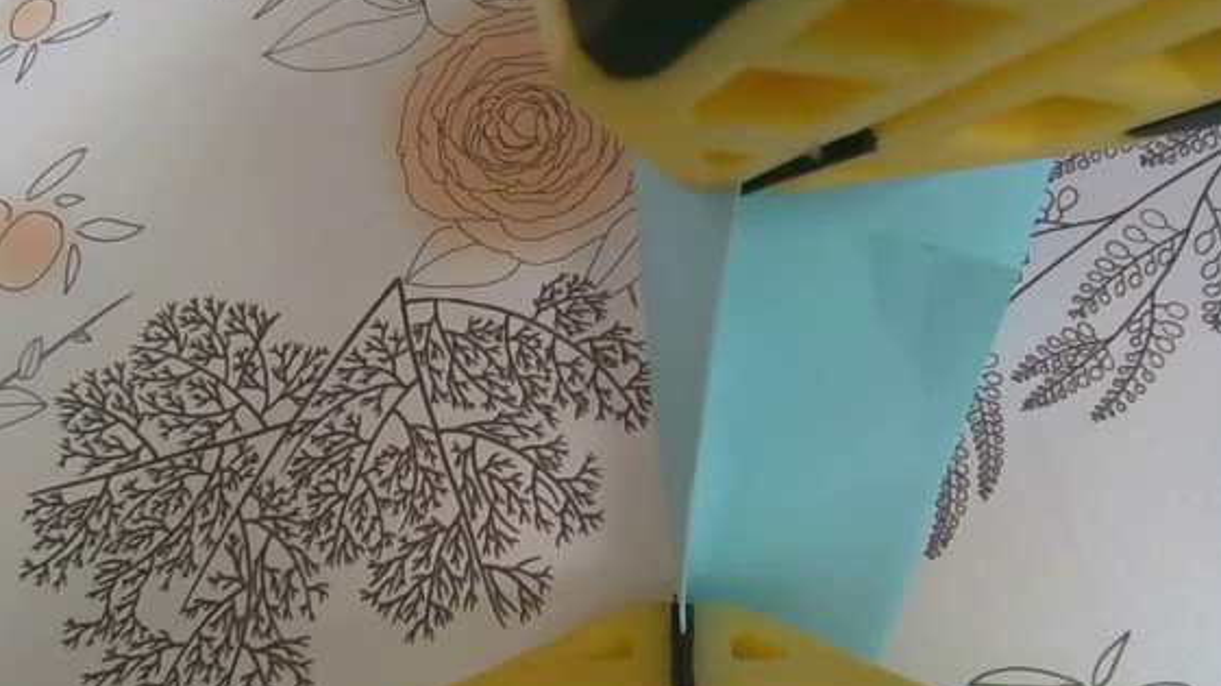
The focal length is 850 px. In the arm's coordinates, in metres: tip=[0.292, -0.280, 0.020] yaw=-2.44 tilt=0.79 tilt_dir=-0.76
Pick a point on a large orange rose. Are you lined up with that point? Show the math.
Large orange rose: at (508, 160)
Spot straight below the gripper: (687, 644)
Offset right in the image: about -0.024 m
Offset up in the image: about 0.065 m
Image right, in the arm's axes = (cos(yaw), sin(yaw)) = (cos(-2.44), sin(-2.44)) = (-0.764, -0.645)
Image up, in the arm's axes = (-sin(yaw), cos(yaw)) = (0.645, -0.764)
Move = offset right * image right + offset up * image up = -0.024 * (-0.764, -0.645) + 0.065 * (0.645, -0.764) = (0.060, -0.034) m
Target = tip + move = (0.292, -0.280) + (0.060, -0.034) = (0.352, -0.314) m
Length of the move = sqrt(0.060^2 + (-0.034)^2) = 0.069 m
Lined up (within 0.02 m)? 0.069 >= 0.02, so no
